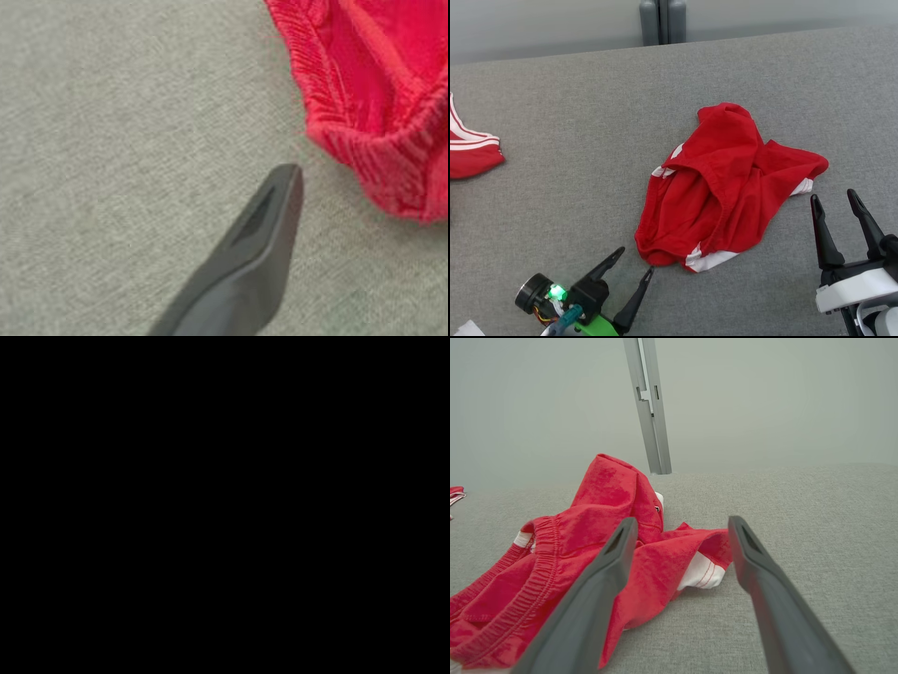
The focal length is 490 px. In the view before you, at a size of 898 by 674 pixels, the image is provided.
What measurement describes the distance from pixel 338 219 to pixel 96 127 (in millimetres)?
95

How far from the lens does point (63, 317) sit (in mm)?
149

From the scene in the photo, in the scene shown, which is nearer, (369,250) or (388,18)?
(369,250)

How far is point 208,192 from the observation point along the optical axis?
0.526ft

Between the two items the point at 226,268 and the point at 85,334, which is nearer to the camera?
the point at 226,268

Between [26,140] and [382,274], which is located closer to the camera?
[382,274]

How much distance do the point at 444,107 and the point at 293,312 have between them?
2.62 inches

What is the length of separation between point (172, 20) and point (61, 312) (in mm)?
126

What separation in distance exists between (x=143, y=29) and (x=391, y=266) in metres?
0.148

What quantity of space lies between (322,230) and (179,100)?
7.6cm

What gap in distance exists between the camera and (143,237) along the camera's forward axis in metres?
0.157

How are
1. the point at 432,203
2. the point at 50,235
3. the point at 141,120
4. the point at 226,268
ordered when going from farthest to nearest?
the point at 141,120 → the point at 50,235 → the point at 432,203 → the point at 226,268

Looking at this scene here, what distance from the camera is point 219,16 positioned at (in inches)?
8.48

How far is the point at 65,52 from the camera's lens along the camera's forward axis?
0.226 meters

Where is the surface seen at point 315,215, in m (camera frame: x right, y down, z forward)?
(0.027, 0.014, 0.145)

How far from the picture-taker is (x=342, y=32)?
0.168 m

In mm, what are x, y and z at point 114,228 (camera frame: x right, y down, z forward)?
(-30, 18, 162)

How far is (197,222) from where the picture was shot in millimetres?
155

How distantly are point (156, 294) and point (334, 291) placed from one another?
49 millimetres

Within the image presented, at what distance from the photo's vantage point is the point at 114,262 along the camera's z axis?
0.508 ft

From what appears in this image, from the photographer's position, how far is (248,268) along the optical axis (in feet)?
0.267

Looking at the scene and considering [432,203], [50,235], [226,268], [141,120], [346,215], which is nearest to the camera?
[226,268]

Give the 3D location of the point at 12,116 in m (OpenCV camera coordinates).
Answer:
(-0.074, -0.019, 0.207)
